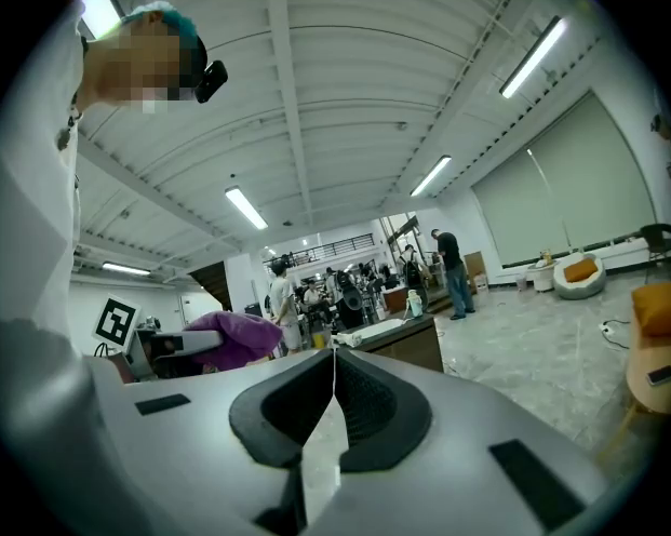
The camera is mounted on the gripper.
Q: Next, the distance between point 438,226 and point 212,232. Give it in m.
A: 5.847 meters
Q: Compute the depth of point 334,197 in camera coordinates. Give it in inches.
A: 120.7 inches
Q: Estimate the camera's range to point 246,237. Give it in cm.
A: 353.6 centimeters
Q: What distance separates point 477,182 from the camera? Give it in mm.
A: 2917 millimeters
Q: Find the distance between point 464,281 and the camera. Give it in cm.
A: 248.4 centimeters
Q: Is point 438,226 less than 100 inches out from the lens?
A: no
